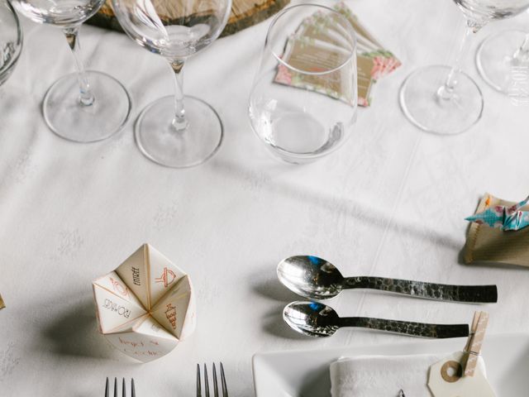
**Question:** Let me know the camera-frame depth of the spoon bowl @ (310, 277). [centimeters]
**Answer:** 87.3 cm.

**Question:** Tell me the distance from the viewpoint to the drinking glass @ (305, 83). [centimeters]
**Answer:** 91.5 cm.

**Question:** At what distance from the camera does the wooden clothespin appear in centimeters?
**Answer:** 79.4 cm.

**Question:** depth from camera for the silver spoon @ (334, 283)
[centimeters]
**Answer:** 87.4 cm.

